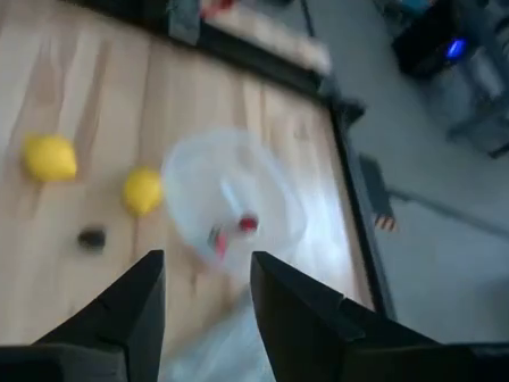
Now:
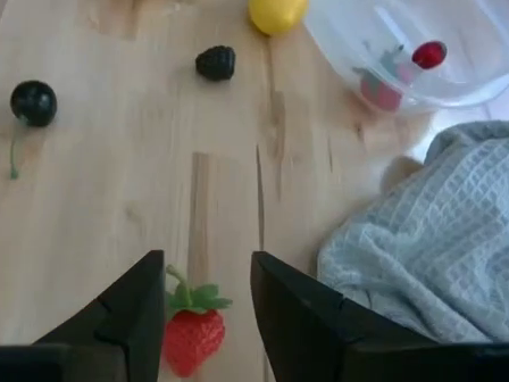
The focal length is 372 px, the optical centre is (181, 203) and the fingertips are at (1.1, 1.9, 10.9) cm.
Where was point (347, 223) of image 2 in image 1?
[169, 358]
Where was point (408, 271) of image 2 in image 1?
out of view
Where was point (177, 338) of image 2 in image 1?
out of view
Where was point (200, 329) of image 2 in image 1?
out of view
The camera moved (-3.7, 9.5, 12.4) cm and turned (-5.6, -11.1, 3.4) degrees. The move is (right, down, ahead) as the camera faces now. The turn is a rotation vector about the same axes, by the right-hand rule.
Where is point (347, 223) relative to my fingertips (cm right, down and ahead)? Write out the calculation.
Match in image 1: (169, 358)
Lens distortion: small
Corrected for the turn = (169, 358) rotated by (5.6, 11.1, -3.4) degrees = (249, 317)
Disparity in x = 249 − 347 = -98 px
Pixels from centre = 249 − 181 = 68 px
Depth = (focal length × move right − pixels from centre × move ahead) ÷ disparity = (372 × (-3.7) − 68 × 12.4) ÷ (-98) = (-1376.4 − 843.2) ÷ (-98) = -2219.6 ÷ (-98) = 22.6 cm
Right of the camera = (x − centre x) × depth ÷ focal length = (347 − 181) × 22.6 ÷ 372 = 10.1 cm
Down from the camera = (y − centre y) × depth ÷ focal length = (223 − 203) × 22.6 ÷ 372 = 1.2 cm
Offset = (right, down, depth) − fingertips = (10.1, 1.2, 22.6) − (1.1, 1.9, 10.9) = (9.0, -0.7, 11.7) cm
If I closed now, would that point be between the fingertips? no
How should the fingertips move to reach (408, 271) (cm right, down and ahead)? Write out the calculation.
Match in image 1: out of view, so can't triangulate
Depth by eye ≈ 21.2 cm
Right of the camera ≈ 13.1 cm
Down from the camera ≈ 3.9 cm
Offset = (right, down, depth) − fingertips = (13.1, 3.9, 21.2) − (1.1, 1.9, 10.9) = (12.0, 2.0, 10.3) cm
If I closed now, would that point be between the fingertips? no
